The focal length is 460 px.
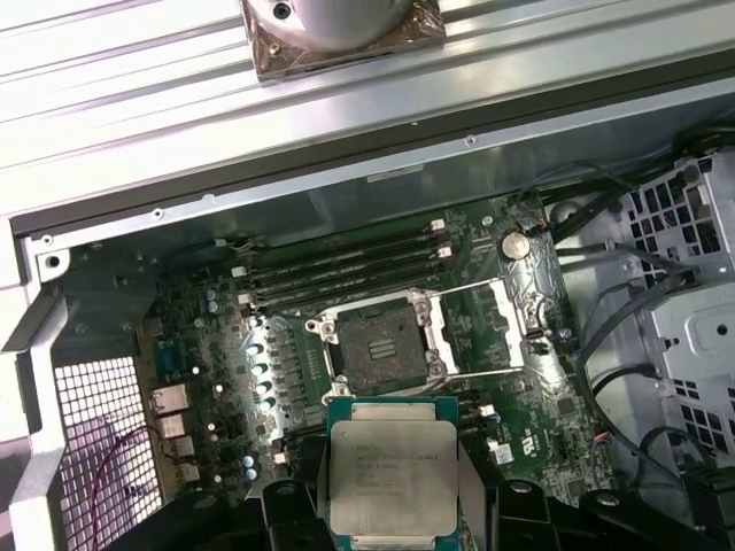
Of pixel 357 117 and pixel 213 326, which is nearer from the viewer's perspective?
pixel 213 326

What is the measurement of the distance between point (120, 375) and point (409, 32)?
13.09 inches

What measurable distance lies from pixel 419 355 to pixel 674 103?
8.29 inches

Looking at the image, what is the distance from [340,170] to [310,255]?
0.497ft

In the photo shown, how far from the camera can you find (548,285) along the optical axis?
33.8cm

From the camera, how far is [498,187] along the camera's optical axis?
321 millimetres

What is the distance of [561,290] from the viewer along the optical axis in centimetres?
33.7

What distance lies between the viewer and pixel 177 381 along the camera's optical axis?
31.8cm

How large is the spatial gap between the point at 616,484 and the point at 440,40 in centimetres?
36.8

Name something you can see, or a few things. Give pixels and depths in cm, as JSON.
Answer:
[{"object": "cpu cover", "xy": [507, 312], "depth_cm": 33.6}]

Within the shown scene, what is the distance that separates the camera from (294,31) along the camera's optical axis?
354mm

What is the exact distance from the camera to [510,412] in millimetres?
331

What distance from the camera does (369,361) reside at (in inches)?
13.10

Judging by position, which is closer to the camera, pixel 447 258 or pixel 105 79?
pixel 447 258

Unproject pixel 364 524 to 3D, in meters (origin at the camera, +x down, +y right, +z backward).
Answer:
(0.081, 0.000, -0.150)

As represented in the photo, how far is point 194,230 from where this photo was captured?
26.2 centimetres

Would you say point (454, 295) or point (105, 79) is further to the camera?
point (105, 79)

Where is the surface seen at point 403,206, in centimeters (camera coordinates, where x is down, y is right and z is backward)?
(-5.1, 2.7, -31.4)
